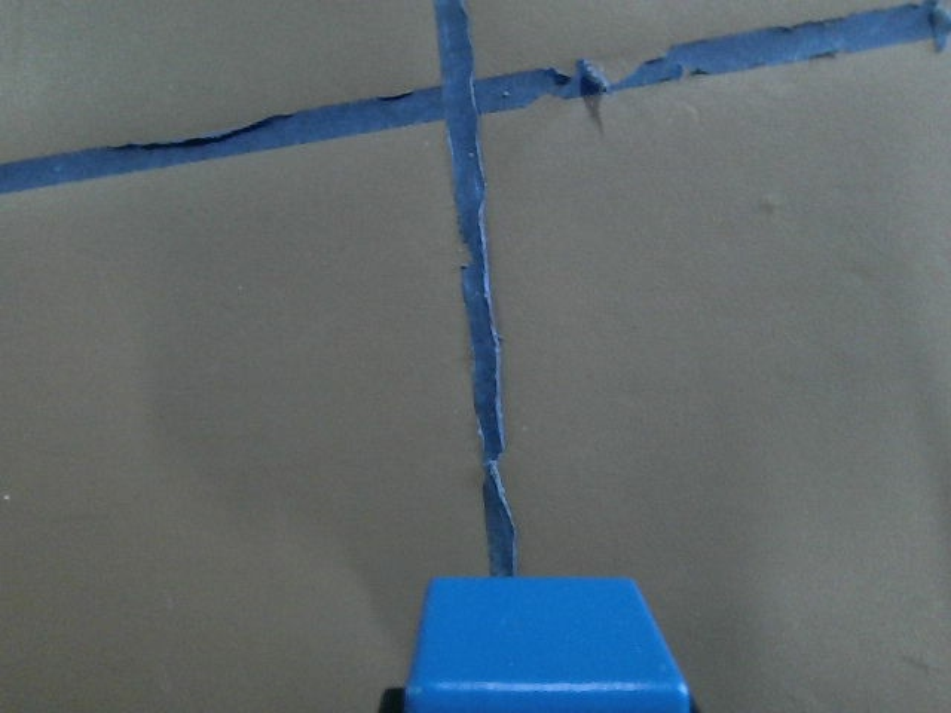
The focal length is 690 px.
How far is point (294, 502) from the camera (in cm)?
20.9
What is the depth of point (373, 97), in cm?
20.2
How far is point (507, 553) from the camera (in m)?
0.20
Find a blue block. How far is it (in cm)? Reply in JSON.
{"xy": [510, 645], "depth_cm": 12.0}
